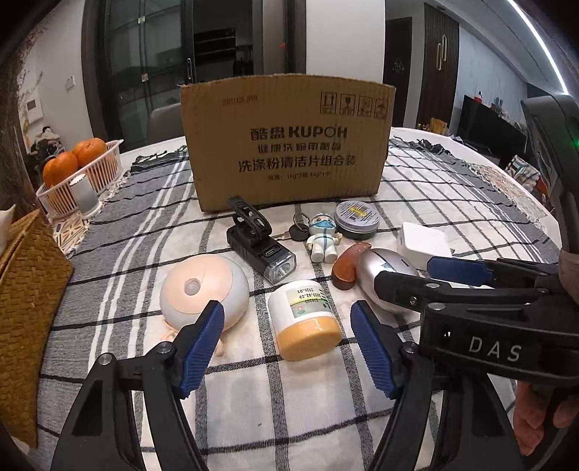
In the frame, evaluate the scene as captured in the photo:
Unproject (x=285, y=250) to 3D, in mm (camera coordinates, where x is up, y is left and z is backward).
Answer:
(-3, 1, -184)

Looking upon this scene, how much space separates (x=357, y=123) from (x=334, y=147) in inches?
1.52

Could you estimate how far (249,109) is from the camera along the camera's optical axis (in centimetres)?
17.9

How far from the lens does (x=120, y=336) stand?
0.453ft

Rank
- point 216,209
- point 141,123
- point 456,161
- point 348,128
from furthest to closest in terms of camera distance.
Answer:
point 141,123 → point 456,161 → point 216,209 → point 348,128

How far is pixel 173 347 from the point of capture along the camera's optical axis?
7.3 cm

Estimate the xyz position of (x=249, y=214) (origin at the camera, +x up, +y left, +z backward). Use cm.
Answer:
(2.7, 3.2, -18.3)

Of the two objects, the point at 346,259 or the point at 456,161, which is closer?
the point at 346,259

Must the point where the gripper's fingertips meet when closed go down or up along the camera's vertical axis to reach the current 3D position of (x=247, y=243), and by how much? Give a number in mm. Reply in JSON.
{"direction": "up", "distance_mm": 38}

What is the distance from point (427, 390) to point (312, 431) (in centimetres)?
8.8

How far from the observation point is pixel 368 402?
11.1cm

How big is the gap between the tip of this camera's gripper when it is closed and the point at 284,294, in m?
0.006

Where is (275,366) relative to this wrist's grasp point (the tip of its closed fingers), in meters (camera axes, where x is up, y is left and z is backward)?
(-0.045, 0.008, -0.002)

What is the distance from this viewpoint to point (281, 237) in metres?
0.225

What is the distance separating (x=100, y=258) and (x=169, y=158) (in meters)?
0.314

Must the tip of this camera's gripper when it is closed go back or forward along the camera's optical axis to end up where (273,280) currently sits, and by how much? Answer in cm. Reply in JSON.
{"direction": "forward", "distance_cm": 4.8}

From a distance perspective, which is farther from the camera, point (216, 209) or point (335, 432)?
point (216, 209)

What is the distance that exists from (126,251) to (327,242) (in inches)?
8.80

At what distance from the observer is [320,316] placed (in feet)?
0.392

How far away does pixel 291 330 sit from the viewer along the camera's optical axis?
0.117 meters

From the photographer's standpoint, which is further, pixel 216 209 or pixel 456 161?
pixel 456 161

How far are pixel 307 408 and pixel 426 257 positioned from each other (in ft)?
0.536

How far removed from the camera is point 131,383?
58mm

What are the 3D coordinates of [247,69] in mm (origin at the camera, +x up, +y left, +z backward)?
(2724, 610, -2587)

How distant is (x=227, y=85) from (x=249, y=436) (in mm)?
270

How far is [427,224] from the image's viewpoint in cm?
24.3

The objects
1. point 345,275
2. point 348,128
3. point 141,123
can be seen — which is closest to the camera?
point 345,275
